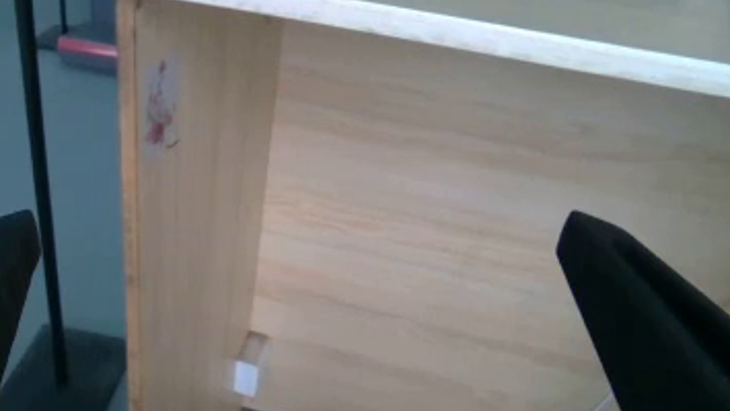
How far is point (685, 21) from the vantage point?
19.54 inches

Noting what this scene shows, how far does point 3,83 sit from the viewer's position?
2.277m

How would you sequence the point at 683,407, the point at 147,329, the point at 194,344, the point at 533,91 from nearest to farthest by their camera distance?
the point at 683,407 → the point at 147,329 → the point at 194,344 → the point at 533,91

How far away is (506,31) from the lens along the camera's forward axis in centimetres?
40.6

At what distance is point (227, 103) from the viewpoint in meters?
0.748

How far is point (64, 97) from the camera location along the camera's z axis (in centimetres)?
226.2

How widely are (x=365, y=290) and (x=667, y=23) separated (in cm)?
74.4

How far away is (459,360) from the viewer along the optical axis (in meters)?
1.196

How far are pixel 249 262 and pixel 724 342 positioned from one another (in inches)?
39.84

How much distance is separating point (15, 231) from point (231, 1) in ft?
1.112

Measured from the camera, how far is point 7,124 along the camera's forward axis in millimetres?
2095

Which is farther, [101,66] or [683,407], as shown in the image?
[101,66]

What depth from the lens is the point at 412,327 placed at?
117.5 cm

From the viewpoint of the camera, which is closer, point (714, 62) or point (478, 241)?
point (714, 62)

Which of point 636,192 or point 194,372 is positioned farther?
point 636,192

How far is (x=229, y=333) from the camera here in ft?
3.426

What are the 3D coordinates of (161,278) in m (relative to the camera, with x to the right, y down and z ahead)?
(-0.210, 0.074, 0.657)

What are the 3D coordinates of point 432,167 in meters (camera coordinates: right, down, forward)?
(0.093, -0.055, 1.033)

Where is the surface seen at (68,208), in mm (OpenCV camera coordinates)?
(-876, 6, 1864)

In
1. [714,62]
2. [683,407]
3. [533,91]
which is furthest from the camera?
[533,91]

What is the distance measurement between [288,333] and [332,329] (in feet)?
0.266

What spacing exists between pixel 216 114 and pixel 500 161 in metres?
0.462

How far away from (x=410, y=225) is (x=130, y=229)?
0.579 metres
